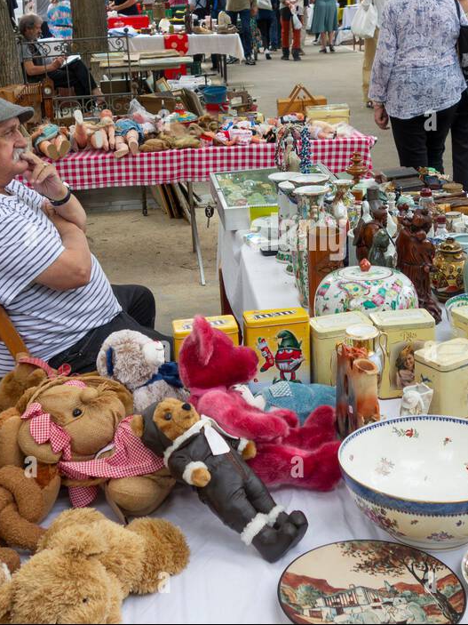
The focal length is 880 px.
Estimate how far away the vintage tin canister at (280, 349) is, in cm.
223.8
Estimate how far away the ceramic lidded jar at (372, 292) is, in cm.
238.5
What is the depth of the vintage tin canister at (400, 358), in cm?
217.2
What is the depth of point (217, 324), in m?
2.230
